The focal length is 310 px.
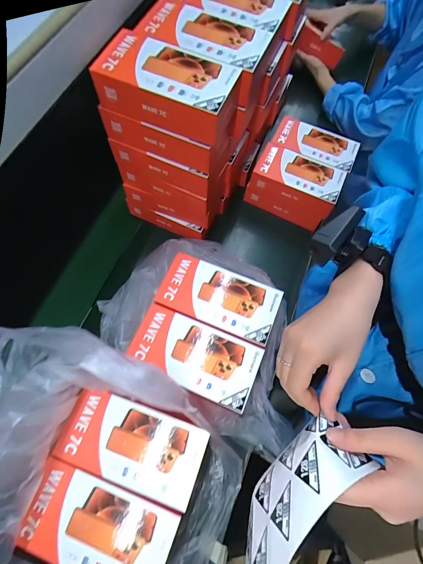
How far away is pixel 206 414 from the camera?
0.491 m

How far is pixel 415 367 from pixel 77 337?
364 millimetres

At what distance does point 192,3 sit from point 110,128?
25.7 cm

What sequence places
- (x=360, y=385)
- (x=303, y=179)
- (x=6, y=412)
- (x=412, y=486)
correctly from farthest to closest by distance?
1. (x=303, y=179)
2. (x=360, y=385)
3. (x=6, y=412)
4. (x=412, y=486)

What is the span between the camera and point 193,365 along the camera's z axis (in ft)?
1.431

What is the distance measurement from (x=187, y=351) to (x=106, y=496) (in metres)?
0.198

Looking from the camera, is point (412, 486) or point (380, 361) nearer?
point (412, 486)

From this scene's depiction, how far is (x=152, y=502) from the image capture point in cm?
37.4

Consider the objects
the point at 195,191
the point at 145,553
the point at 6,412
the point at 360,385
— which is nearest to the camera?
the point at 6,412

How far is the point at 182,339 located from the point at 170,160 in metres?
0.285

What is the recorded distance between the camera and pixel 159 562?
0.348 metres

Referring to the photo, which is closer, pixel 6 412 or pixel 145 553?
pixel 6 412

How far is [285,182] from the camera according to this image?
0.643 meters

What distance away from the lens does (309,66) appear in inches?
39.35

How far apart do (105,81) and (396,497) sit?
1.802 feet

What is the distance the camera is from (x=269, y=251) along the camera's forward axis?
710mm

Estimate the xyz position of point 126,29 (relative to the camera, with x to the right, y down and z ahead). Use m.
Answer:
(-0.121, -0.362, 0.444)

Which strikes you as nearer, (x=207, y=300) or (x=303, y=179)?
(x=207, y=300)

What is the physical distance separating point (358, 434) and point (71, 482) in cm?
34.1

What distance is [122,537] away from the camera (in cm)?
36.0

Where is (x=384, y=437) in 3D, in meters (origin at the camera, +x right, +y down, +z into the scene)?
(0.145, 0.130, 0.259)

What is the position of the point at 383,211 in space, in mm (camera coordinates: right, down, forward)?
(179, -73, 323)

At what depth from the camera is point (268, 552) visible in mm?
230
